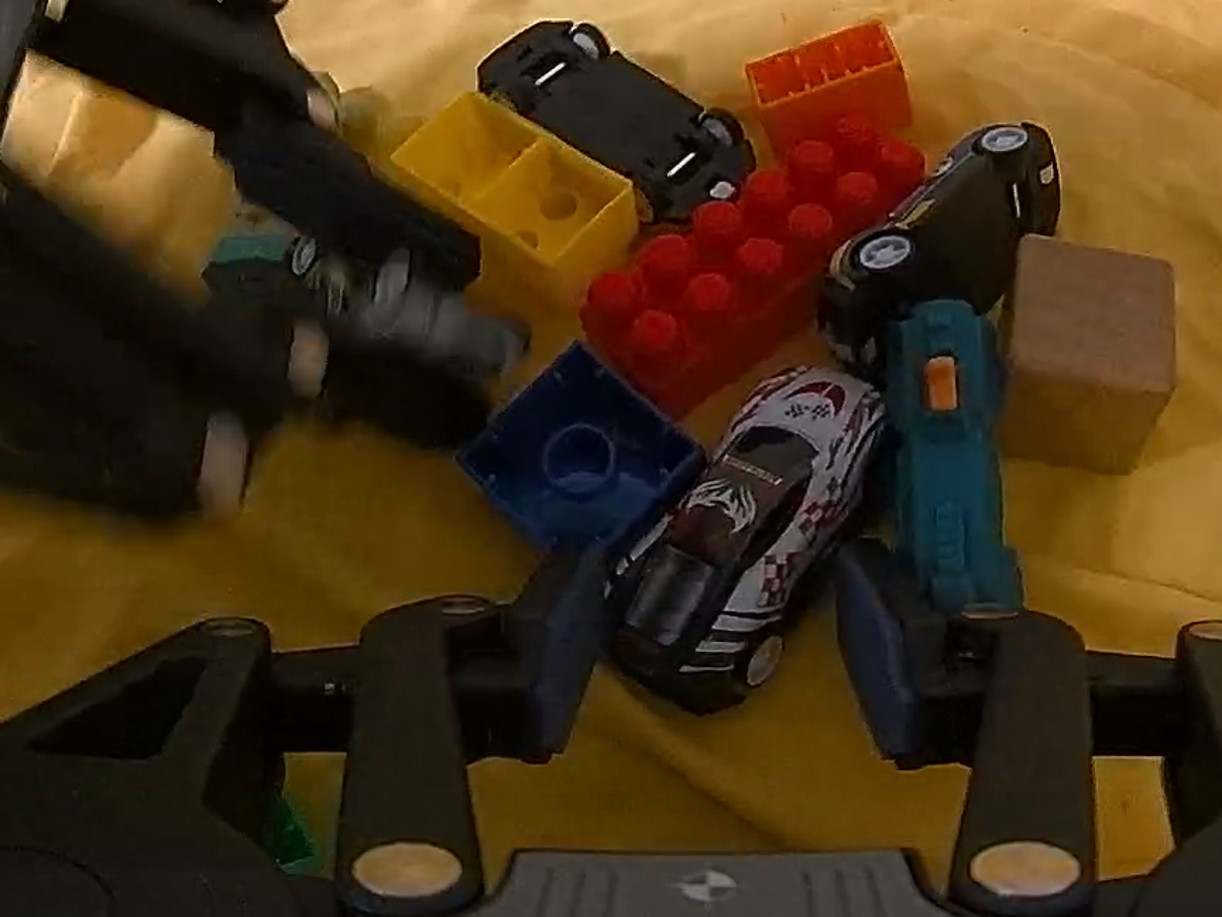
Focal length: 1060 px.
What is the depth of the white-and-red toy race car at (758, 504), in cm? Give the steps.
True size: about 6.3 cm
Opposite edges: (657, 694), (831, 368)
Size in the image = sqrt((831 - 657)^2 + (694 - 368)^2) = 370 px
Depth = focal length * true size / size in the image = 1060 * 6.3 / 370 = 18.0 cm
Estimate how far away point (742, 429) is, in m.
0.179
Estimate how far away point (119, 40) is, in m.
0.152
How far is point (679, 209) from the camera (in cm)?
21.3
